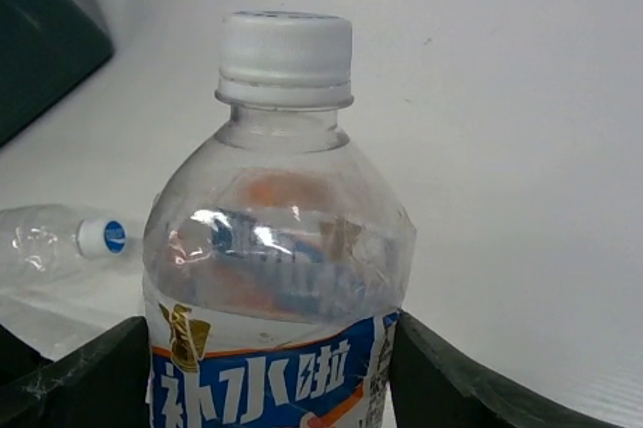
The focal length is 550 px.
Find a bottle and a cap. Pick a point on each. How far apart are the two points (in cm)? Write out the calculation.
Bottle: pixel (277, 245), depth ≈ 12.5 cm
Cap: pixel (283, 59), depth ≈ 12.1 cm
Offset across the image ≈ 4.1 cm
Depth offset = 12.5 − 12.1 = 0.4 cm
Total distance = √(offset across the image² + depth offset²) = √(4.1² + 0.4²) = 4.1 cm
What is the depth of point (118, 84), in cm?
51.7
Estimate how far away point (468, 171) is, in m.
0.35
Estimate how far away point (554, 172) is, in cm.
33.1
